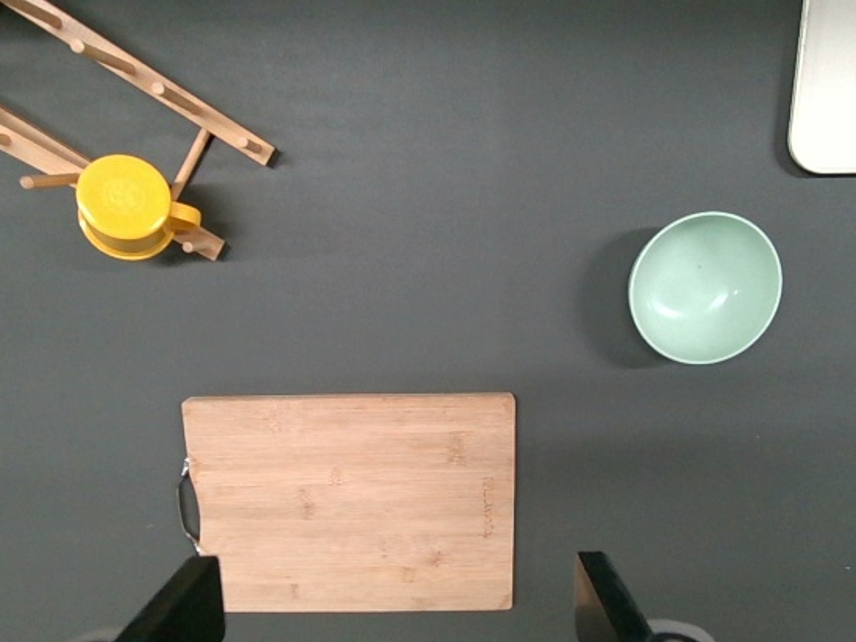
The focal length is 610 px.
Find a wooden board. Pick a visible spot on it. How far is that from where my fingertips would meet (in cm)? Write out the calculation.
Where the fingertips would meet: at (400, 593), depth ~ 16.4 cm
Wooden board: at (369, 502), depth ~ 62.2 cm
Forward = object depth - fingertip depth = 62.2 - 16.4 = 45.8 cm
Right of the fingertips ~ -6.1 cm
Down from the fingertips ~ 7.9 cm
Total distance = sqrt(forward**2 + right**2 + down**2) = sqrt(45.8**2 + (-6.1)**2 + 7.9**2) = 46.9 cm
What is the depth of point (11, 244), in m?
0.578
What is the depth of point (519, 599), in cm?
66.0
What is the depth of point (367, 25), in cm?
53.3
